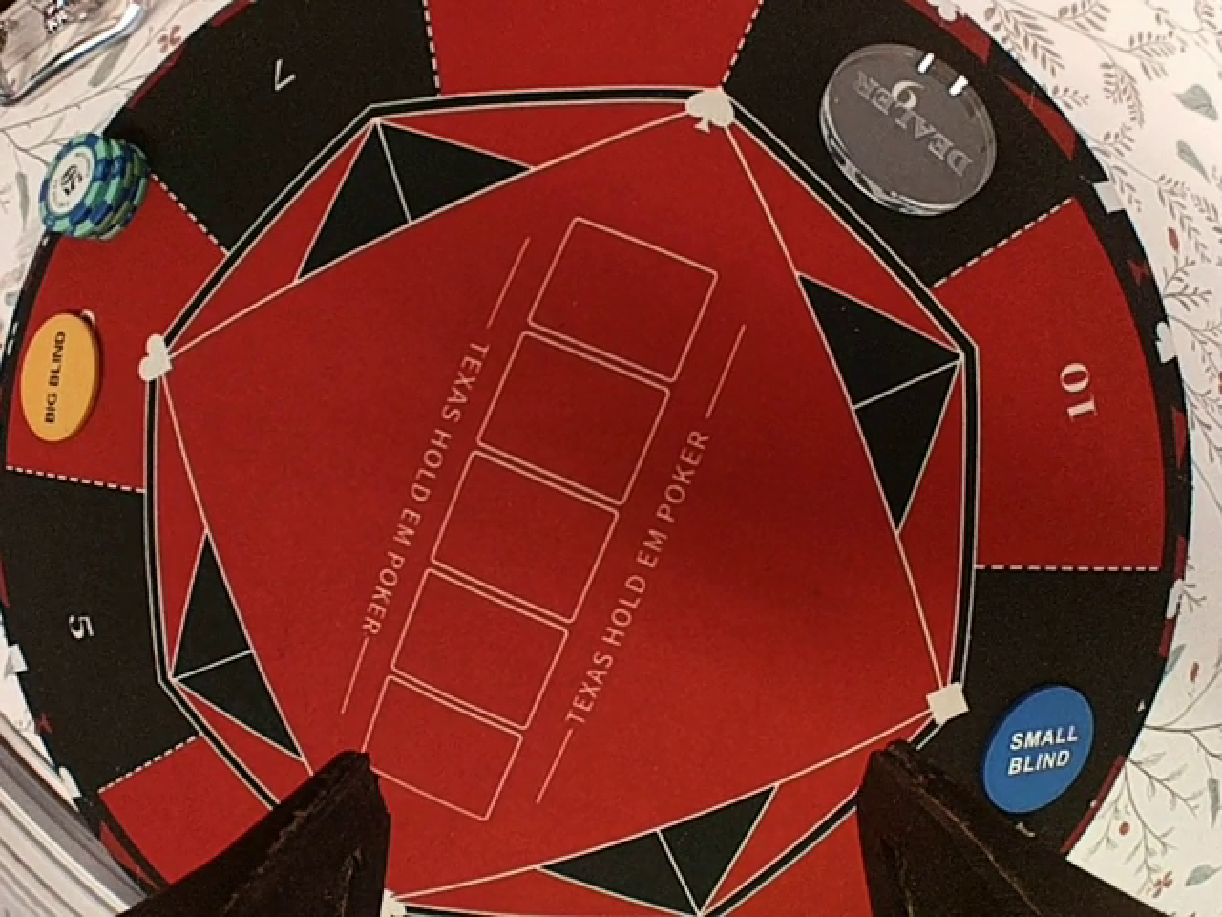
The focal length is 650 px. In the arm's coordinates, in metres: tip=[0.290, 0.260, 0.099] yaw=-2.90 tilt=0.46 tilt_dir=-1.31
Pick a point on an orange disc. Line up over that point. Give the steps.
Orange disc: pixel (63, 377)
Going straight down, the gripper lands at: (624, 643)
Gap right in the picture ≈ -0.206 m
Gap up in the picture ≈ 0.089 m
Picture right, in the arm's axes = (cos(yaw), sin(yaw)) = (cos(-2.90), sin(-2.90)) = (-0.971, -0.239)
Picture up, in the arm's axes = (-sin(yaw), cos(yaw)) = (0.239, -0.971)
Move = gap right × picture right + gap up × picture up = -0.206 × (-0.971, -0.239) + 0.089 × (0.239, -0.971) = (0.221, -0.037) m
Goal = tip + move = (0.290, 0.260) + (0.221, -0.037) = (0.511, 0.223) m
Length of the move = √(0.221² + (-0.037)²) = 0.224 m
Already lined up (within 0.02 m)? 0.224 ≥ 0.02, so no
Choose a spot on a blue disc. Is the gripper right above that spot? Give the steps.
Blue disc: pixel (1039, 751)
Going straight down, the gripper lands at: (624, 643)
Gap right in the picture ≈ 0.144 m
Gap up in the picture ≈ -0.053 m
Picture right, in the arm's axes = (cos(yaw), sin(yaw)) = (cos(-2.90), sin(-2.90)) = (-0.971, -0.239)
Picture up, in the arm's axes = (-sin(yaw), cos(yaw)) = (0.239, -0.971)
Move = gap right × picture right + gap up × picture up = 0.144 × (-0.971, -0.239) + (-0.053) × (0.239, -0.971) = (-0.152, 0.017) m
Goal = tip + move = (0.290, 0.260) + (-0.152, 0.017) = (0.138, 0.277) m
Length of the move = √((-0.152)² + 0.017²) = 0.153 m
Lined up (within 0.02 m)? 0.153 ≥ 0.02, so no
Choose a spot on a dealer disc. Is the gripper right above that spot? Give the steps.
Dealer disc: pixel (909, 128)
Going straight down, the gripper lands at: (624, 643)
Gap right in the picture ≈ 0.096 m
Gap up in the picture ≈ 0.155 m
Picture right, in the arm's axes = (cos(yaw), sin(yaw)) = (cos(-2.90), sin(-2.90)) = (-0.971, -0.239)
Picture up, in the arm's axes = (-sin(yaw), cos(yaw)) = (0.239, -0.971)
Move = gap right × picture right + gap up × picture up = 0.096 × (-0.971, -0.239) + 0.155 × (0.239, -0.971) = (-0.056, -0.173) m
Goal = tip + move = (0.290, 0.260) + (-0.056, -0.173) = (0.234, 0.087) m
Length of the move = √((-0.056)² + (-0.173)²) = 0.182 m
Lined up (within 0.02 m)? 0.182 ≥ 0.02, so no
